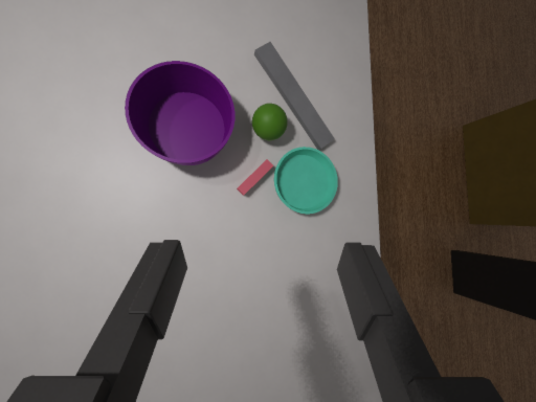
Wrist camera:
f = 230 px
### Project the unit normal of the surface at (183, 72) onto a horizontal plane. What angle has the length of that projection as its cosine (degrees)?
7

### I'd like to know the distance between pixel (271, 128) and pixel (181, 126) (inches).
5.6

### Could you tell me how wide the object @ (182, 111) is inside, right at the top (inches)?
5.1

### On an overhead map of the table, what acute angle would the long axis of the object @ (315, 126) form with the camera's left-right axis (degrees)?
54

